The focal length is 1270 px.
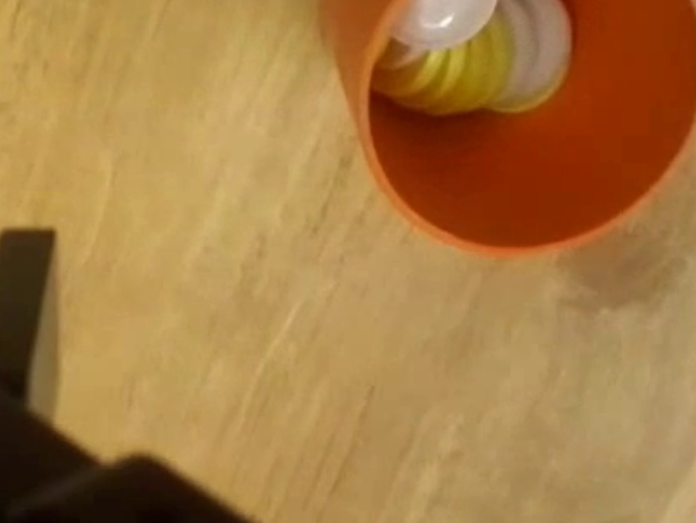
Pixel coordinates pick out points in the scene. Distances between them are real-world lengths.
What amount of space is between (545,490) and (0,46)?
0.758 feet

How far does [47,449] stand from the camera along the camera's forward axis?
108 millimetres

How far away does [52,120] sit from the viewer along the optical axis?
1.119 ft

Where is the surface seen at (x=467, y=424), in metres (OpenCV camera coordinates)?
(0.036, 0.051, 0.420)

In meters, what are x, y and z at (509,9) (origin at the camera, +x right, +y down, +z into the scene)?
(0.039, -0.062, 0.317)

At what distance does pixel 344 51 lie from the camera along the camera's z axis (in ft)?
0.959

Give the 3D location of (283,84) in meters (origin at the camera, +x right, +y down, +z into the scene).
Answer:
(-0.018, -0.049, 0.352)

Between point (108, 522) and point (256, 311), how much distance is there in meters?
0.292

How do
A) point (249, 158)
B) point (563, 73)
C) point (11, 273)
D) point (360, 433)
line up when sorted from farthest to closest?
point (360, 433)
point (249, 158)
point (563, 73)
point (11, 273)

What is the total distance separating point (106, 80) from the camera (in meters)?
0.340

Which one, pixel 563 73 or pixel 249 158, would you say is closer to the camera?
pixel 563 73

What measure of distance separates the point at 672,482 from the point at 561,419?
0.049 meters

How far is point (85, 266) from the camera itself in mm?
364

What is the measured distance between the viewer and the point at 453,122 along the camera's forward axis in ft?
1.095

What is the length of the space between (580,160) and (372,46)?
0.236 feet

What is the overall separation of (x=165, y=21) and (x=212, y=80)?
22mm

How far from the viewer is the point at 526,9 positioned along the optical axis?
31.9 centimetres

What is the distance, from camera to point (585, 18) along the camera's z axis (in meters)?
0.318

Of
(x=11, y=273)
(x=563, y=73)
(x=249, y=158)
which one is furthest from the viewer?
(x=249, y=158)

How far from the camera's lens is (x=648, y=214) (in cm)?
39.9
